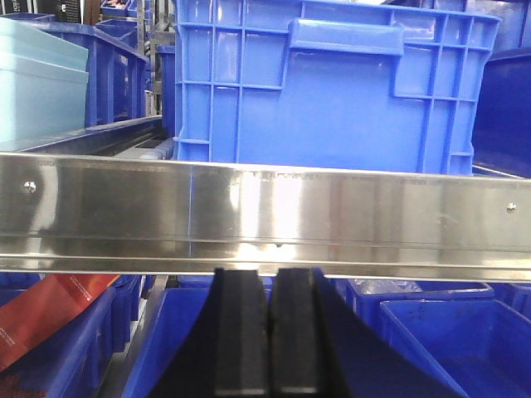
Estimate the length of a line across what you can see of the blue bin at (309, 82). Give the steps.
Actual size ~ 30.0 cm
Edges: (175, 75), (479, 91)
Size in pixels = sqrt((479 - 175)**2 + (91 - 75)**2) = 304 px
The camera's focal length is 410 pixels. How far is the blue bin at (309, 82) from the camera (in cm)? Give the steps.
Depth = focal length * actual size / size in pixels = 410 * 30.0 / 304 = 40.5 cm
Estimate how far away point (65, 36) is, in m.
0.596
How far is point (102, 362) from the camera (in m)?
0.812
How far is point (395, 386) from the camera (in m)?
0.065
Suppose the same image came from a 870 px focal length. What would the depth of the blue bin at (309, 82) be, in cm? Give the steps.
Depth = focal length * actual size / size in pixels = 870 * 30.0 / 304 = 85.9 cm
